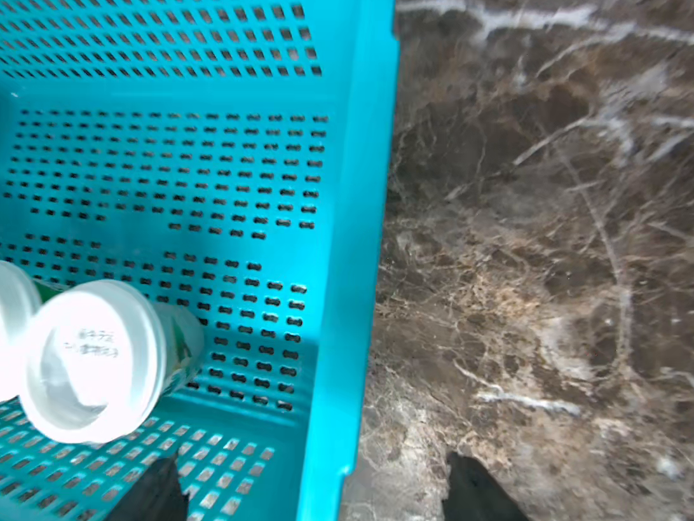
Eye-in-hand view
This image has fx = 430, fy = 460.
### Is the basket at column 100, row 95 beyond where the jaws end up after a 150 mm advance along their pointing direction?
Yes.

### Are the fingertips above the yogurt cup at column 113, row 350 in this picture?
No.

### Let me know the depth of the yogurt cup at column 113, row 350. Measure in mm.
The yogurt cup at column 113, row 350 appears at a camera distance of 205 mm.

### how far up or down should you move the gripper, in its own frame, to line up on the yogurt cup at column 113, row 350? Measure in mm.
The gripper's vertical error to the yogurt cup at column 113, row 350, expressed in its own frame, is 52 mm down.

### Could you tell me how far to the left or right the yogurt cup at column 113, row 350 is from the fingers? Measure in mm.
The horizontal offset in the image from the tool tip to the yogurt cup at column 113, row 350 is 95 mm to the left.

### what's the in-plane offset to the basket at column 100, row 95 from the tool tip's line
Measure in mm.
The gripper is lined up with the basket at column 100, row 95 once it moves 157 mm to the left and 29 mm up.

